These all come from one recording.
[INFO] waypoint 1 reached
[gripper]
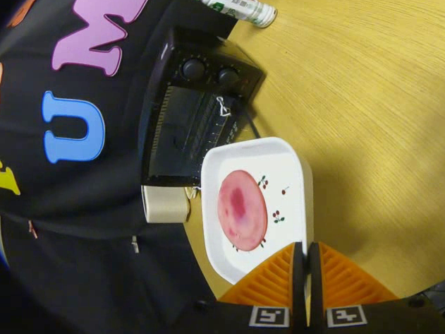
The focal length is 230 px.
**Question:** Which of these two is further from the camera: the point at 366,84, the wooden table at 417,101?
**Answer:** Seen from the camera, of the point at 366,84 and the wooden table at 417,101 the further one is the point at 366,84.

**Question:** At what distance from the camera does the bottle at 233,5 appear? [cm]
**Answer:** The distance from the camera to the bottle at 233,5 comes out to 35.2 centimeters.

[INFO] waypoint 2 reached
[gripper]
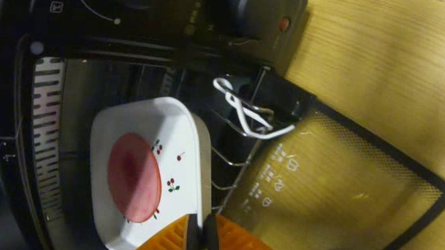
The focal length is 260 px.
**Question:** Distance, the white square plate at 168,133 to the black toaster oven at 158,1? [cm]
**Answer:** Going straight from the white square plate at 168,133 to the black toaster oven at 158,1 covers 11.3 centimeters.

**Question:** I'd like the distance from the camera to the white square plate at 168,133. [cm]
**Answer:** In camera coordinates, the white square plate at 168,133 has a depth of 17.9 centimeters.

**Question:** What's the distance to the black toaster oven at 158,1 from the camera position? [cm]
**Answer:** Measured from the camera, the black toaster oven at 158,1 is 8.5 centimeters away.

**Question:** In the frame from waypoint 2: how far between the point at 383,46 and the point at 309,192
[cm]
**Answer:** distance from the point at 383,46 to the point at 309,192 is roughly 13.8 centimeters

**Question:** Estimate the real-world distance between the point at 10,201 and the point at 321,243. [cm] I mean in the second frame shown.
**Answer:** A straight line from the point at 10,201 to the point at 321,243 would be 22.5 centimeters long.

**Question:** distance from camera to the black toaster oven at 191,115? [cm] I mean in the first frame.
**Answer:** The depth of the black toaster oven at 191,115 is 42.0 centimeters.

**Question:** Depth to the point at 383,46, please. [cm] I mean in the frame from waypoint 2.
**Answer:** The point at 383,46 is at a depth of 14.3 centimeters.

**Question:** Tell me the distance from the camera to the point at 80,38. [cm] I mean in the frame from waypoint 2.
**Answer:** The range from the camera to the point at 80,38 is 8.2 centimeters.

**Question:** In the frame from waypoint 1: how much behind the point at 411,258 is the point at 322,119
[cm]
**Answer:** With the point at 411,258 set to zero depth, the point at 322,119 sits at 11.5 centimeters.

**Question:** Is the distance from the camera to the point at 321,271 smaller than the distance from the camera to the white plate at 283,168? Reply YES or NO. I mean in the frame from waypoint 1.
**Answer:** YES

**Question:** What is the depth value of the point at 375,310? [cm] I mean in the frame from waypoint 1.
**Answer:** Relative to the camera, the point at 375,310 sits at a depth of 5.4 centimeters.

